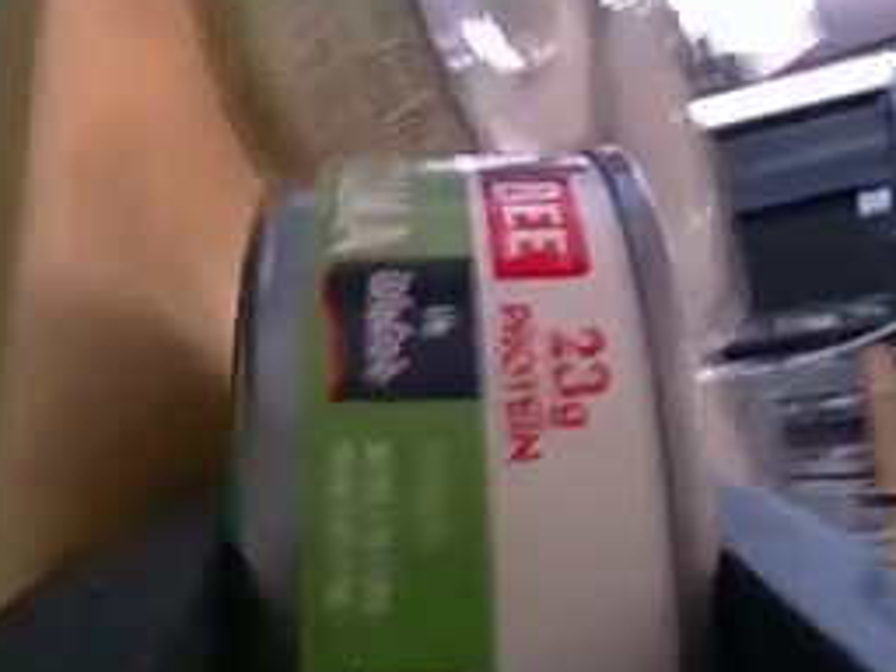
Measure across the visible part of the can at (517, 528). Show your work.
Real span ≈ 3.3 cm
Opposite edges: (229, 528), (712, 528)
Span in pixels = 712 − 229 = 483 px
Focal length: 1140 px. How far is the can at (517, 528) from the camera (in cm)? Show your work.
Depth = focal length × real span / span in pixels = 1140 × 3.3 / 483 = 7.8 cm
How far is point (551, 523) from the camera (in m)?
0.076
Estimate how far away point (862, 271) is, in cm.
332.4
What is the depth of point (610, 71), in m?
0.223
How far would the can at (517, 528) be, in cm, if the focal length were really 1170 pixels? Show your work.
Depth = focal length × real span / span in pixels = 1170 × 3.3 / 483 = 8.0 cm
